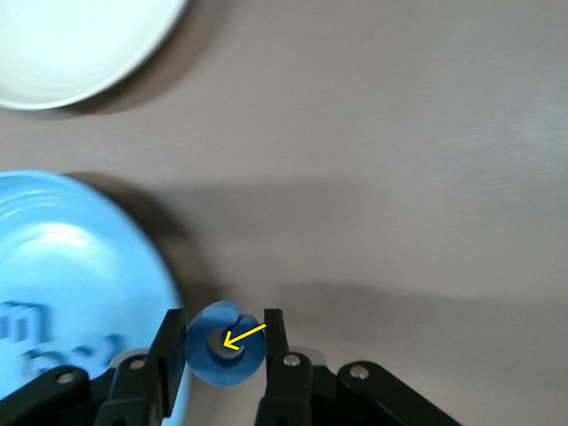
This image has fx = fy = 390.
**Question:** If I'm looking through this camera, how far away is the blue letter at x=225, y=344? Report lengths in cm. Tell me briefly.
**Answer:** The blue letter at x=225, y=344 appears at a camera distance of 14.6 centimetres.

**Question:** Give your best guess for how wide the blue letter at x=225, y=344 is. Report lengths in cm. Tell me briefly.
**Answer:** For the blue letter at x=225, y=344, the width is 3.1 centimetres.

